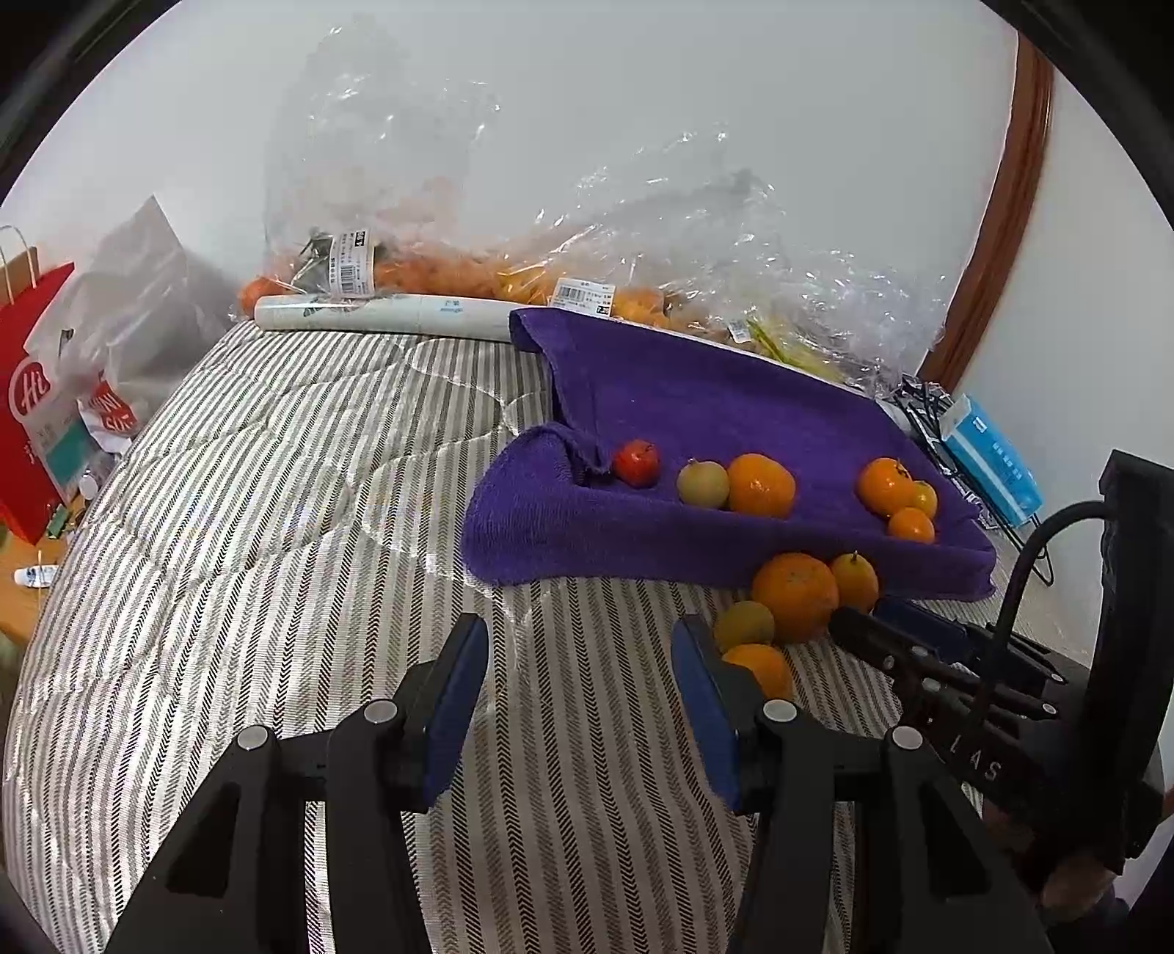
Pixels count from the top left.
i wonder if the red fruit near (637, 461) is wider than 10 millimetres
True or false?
true
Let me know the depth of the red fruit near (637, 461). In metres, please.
Estimated at 0.227 metres.
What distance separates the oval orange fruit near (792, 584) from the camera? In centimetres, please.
Roughly 17.3 centimetres from the viewpoint.
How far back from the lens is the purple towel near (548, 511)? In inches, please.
6.7 inches, roughly.
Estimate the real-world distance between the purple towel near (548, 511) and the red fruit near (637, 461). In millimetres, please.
Around 74 millimetres.
